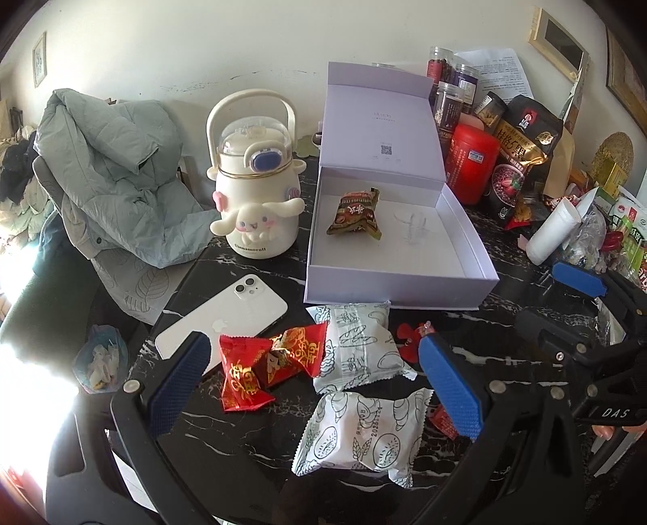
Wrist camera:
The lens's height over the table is 23.4 cm.
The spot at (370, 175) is 5.0 cm above the table.
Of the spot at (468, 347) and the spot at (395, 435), the spot at (468, 347) is lower.
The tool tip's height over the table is 11.6 cm.
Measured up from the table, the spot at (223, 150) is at 14.7 cm.
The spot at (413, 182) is 4.7 cm above the table.
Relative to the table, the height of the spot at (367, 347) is 5.4 cm.
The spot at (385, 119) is 12.6 cm above the table.
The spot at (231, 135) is 16.1 cm above the table.
